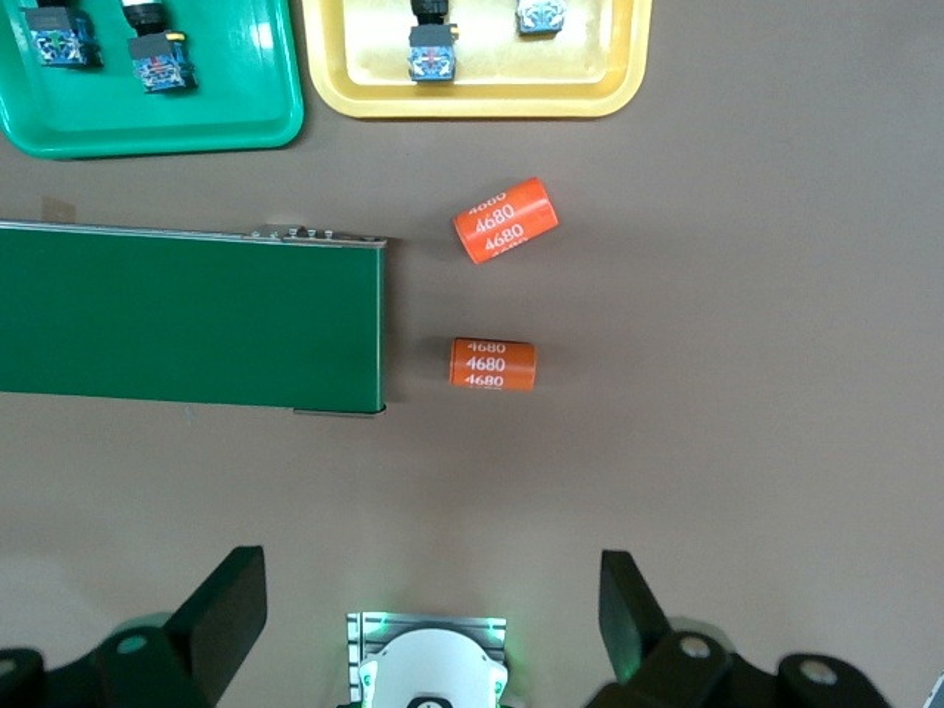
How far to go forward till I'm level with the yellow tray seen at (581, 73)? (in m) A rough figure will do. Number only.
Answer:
0.34
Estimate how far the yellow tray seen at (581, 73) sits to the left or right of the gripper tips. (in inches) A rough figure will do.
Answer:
right 4
